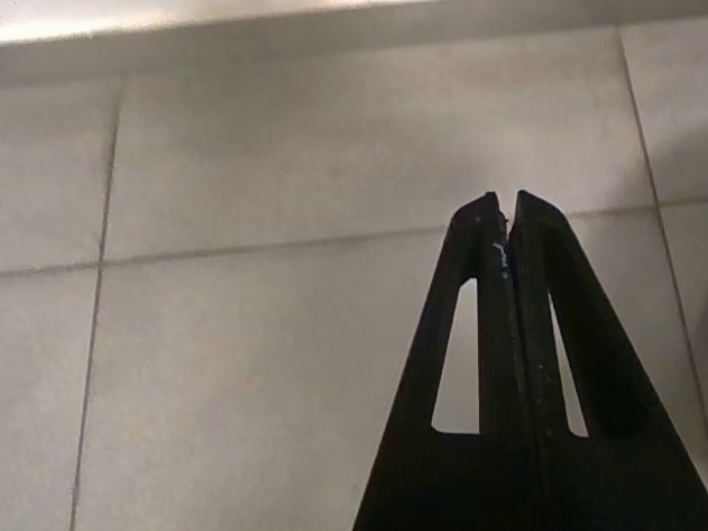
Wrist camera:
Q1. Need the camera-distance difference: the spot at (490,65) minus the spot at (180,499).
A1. 4.6 inches

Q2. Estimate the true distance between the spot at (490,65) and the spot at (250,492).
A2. 21.0 inches

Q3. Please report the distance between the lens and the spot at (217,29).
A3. 33.4 inches

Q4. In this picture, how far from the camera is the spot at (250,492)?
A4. 28.4 inches

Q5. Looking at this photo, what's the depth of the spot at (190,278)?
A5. 32.0 inches

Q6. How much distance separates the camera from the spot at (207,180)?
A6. 33.6 inches

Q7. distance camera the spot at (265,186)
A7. 33.0 inches

